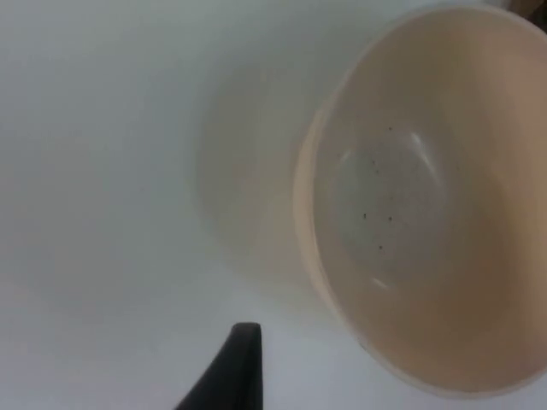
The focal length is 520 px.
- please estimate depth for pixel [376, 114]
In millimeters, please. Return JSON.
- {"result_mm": 263}
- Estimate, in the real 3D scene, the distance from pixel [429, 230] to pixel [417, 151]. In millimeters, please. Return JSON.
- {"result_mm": 41}
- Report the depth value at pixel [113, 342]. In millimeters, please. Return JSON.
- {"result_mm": 218}
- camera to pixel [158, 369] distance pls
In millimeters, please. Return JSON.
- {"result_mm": 223}
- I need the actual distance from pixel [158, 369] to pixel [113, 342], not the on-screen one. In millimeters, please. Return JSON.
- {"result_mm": 22}
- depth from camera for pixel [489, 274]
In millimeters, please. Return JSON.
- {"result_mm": 259}
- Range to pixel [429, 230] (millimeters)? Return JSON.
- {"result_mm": 270}
